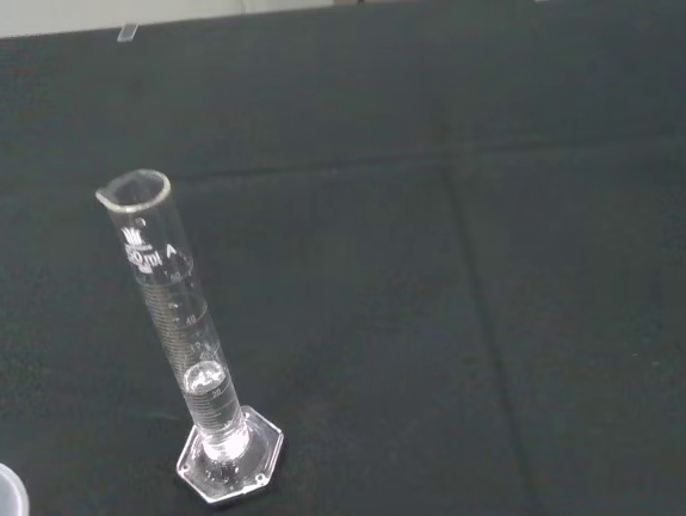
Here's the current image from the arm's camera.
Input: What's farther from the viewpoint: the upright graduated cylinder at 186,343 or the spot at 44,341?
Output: The spot at 44,341 lies farther out.
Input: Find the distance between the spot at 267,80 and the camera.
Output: The depth is 0.765 m.
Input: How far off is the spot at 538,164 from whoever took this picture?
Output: It's about 0.614 m away.
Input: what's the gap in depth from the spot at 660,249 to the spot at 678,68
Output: The spot at 678,68 is farther by 0.182 m.
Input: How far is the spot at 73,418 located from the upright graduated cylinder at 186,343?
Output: Roughly 0.160 m.
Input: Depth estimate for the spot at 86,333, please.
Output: About 0.517 m from the camera.
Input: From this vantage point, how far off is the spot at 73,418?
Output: Estimated at 0.464 m.
